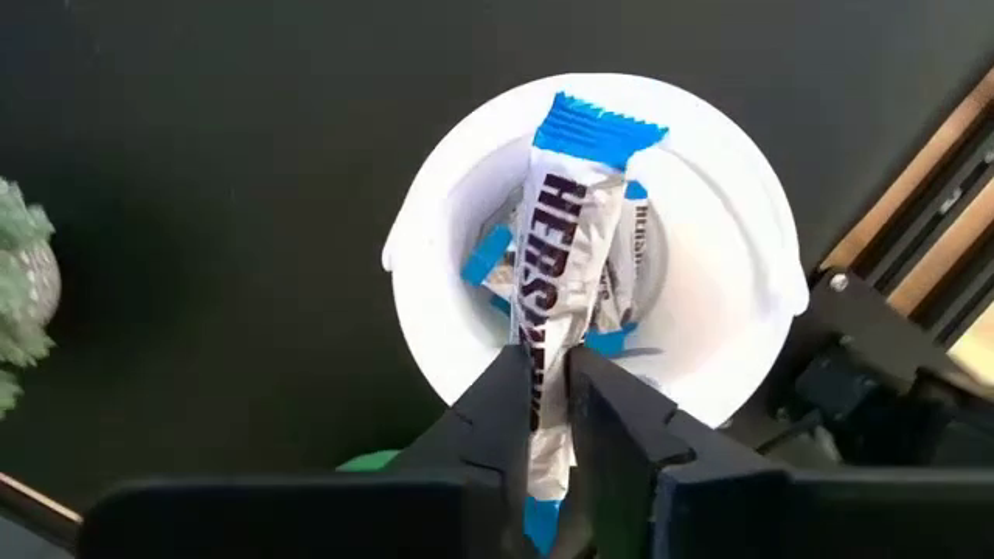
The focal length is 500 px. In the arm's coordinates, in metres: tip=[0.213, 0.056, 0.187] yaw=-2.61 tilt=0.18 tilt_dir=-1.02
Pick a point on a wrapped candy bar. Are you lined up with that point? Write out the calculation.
Wrapped candy bar: pixel (559, 295)
Where the gripper would land: (526, 251)
Gap right in the picture ≈ 0.000 m
Gap up in the picture ≈ 0.017 m, ignoring height (the point only appears below the landing spot because of the viewpoint)
Picture right, in the arm's axes = (cos(yaw), sin(yaw)) = (cos(-2.61), sin(-2.61)) = (-0.862, -0.507)
Picture up, in the arm's axes = (-sin(yaw), cos(yaw)) = (0.507, -0.862)
Move = gap right * picture right + gap up * picture up = 0.000 * (-0.862, -0.507) + 0.017 * (0.507, -0.862) = (0.009, -0.015) m
Target = tip + move = (0.213, 0.056) + (0.009, -0.015) = (0.222, 0.041) m
Length of the move = sqrt(0.009^2 + (-0.015)^2) = 0.017 m
Lined up (within 0.02 m)? 0.017 < 0.02, so yes
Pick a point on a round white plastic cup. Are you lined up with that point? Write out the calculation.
Round white plastic cup: pixel (427, 295)
Where the gripper would land: (526, 251)
Gap right in the picture ≈ -0.042 m
Gap up in the picture ≈ -0.005 m
Picture right, in the arm's axes = (cos(yaw), sin(yaw)) = (cos(-2.61), sin(-2.61)) = (-0.862, -0.507)
Picture up, in the arm's axes = (-sin(yaw), cos(yaw)) = (0.507, -0.862)
Move = gap right * picture right + gap up * picture up = -0.042 * (-0.862, -0.507) + (-0.005) * (0.507, -0.862) = (0.034, 0.026) m
Target = tip + move = (0.213, 0.056) + (0.034, 0.026) = (0.247, 0.082) m
Length of the move = sqrt(0.034^2 + 0.026^2) = 0.043 m
Lined up (within 0.02 m)? 0.043 >= 0.02, so no
